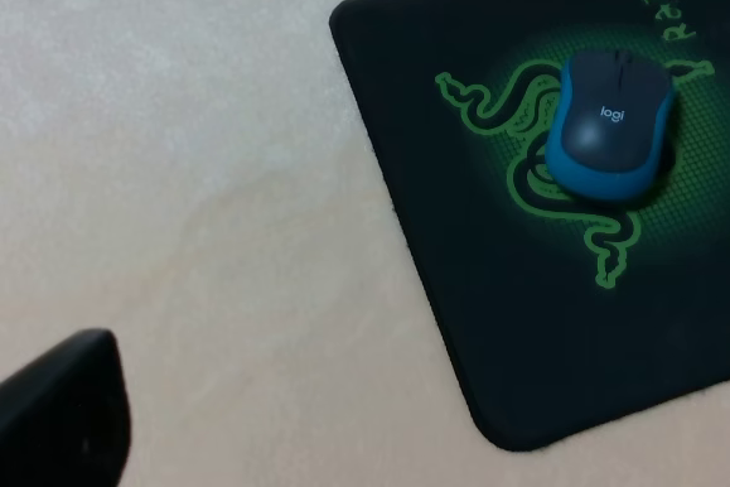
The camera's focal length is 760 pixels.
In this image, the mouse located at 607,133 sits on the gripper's right.
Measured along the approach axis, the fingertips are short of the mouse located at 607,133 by 25 cm.
